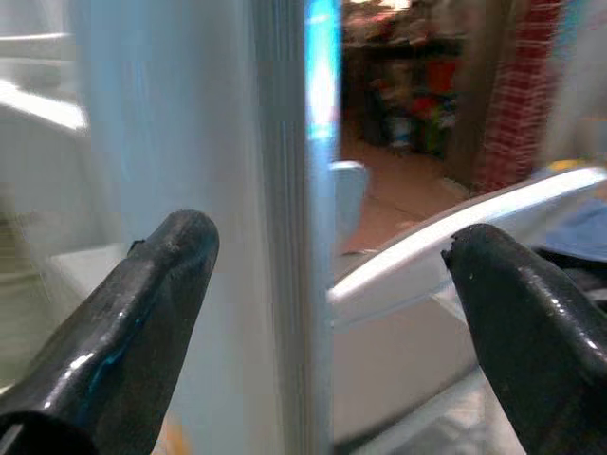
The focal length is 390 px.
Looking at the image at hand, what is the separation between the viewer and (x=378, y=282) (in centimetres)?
28.4

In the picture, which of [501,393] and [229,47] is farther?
[229,47]

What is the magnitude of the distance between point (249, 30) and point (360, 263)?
17.7 centimetres

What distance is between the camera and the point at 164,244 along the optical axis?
0.253 feet

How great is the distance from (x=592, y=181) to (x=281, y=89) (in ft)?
1.11

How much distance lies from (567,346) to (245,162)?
16.9 centimetres

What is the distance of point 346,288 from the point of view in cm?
27.8

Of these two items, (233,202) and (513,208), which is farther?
(513,208)

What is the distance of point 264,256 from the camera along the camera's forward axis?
0.23 metres

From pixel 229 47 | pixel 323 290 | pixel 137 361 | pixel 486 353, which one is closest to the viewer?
pixel 137 361

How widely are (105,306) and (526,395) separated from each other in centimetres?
7.6

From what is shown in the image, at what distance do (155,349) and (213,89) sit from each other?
0.496 feet

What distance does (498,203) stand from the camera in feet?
1.06

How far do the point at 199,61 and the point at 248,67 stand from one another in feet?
0.08

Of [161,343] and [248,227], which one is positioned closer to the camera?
[161,343]

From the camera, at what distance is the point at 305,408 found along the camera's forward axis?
29.6 cm

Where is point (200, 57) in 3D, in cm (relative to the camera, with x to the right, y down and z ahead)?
(-4.9, -8.0, 18.1)

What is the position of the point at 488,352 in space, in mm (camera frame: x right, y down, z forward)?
(40, 28, 83)

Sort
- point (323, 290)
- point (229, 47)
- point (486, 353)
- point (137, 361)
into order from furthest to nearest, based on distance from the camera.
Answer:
1. point (323, 290)
2. point (229, 47)
3. point (486, 353)
4. point (137, 361)

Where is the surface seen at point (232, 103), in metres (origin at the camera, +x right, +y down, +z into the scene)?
(-0.035, -0.060, 0.190)

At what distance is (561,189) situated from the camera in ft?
1.15

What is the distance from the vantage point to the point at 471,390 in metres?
0.63

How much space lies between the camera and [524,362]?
0.07 meters
